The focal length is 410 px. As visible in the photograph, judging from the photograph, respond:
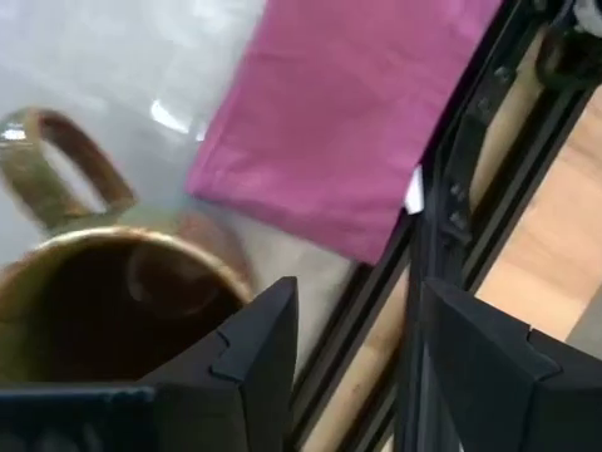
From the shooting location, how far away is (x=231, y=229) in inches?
10.35

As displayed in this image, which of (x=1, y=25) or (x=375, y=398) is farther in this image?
(x=375, y=398)

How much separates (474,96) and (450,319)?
195 mm

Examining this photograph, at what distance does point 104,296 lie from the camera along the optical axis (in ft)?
0.79

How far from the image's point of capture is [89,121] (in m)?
0.24

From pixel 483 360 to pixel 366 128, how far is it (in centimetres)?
19.4

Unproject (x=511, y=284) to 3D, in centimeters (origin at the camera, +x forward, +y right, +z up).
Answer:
(29.5, 15.8, -4.4)

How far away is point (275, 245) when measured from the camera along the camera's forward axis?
26.9 cm

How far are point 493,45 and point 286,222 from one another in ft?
0.54

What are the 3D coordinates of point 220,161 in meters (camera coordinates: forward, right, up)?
(0.243, -0.047, 0.038)

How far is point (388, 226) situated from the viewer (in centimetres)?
23.8

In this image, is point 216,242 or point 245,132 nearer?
point 216,242

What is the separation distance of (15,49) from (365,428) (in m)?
0.33

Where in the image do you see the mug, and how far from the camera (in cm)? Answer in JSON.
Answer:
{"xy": [95, 301], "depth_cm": 22.9}

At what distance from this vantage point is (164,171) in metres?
0.26

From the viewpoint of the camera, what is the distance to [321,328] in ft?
0.95

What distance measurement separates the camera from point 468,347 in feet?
0.25

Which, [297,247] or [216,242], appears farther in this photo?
[297,247]
